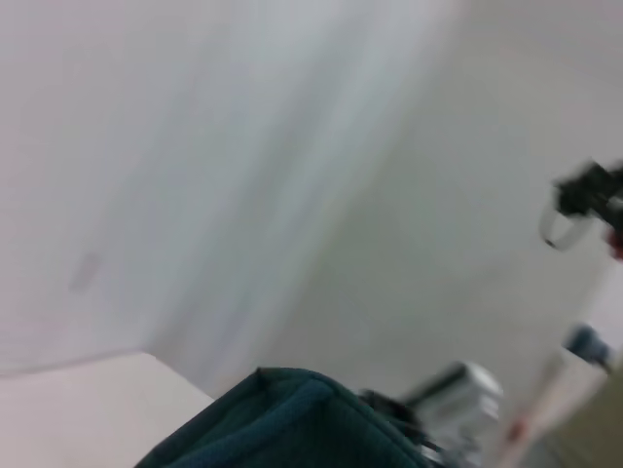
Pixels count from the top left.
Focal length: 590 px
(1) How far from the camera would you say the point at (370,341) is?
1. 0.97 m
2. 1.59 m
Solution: 2.
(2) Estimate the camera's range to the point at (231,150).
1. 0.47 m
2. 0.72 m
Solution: 2.
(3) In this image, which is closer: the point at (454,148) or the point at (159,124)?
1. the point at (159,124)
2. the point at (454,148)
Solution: 1.
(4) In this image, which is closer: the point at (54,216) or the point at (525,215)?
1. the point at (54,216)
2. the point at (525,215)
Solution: 1.
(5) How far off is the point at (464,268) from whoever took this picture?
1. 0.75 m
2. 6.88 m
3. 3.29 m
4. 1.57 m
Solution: 4.
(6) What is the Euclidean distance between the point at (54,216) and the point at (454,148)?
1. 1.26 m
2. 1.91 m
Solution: 1.
